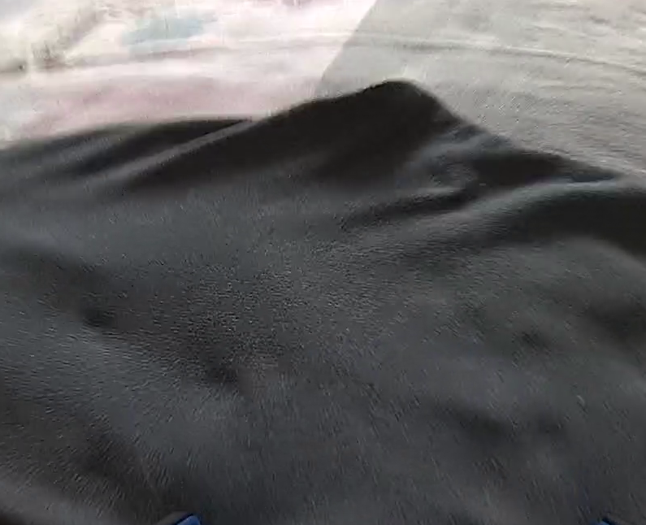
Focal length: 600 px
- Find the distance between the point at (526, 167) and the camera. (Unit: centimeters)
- Roughly 22.4 centimeters from the viewpoint.
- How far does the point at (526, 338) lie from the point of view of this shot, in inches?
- 6.8 inches from the camera.
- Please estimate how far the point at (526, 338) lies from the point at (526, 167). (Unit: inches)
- That's roughly 3.2 inches.
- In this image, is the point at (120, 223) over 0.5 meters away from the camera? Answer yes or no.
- No.
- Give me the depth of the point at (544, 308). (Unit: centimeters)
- 18.1 centimeters or so.
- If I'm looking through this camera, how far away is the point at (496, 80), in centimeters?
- Looks like 29.8 centimeters.
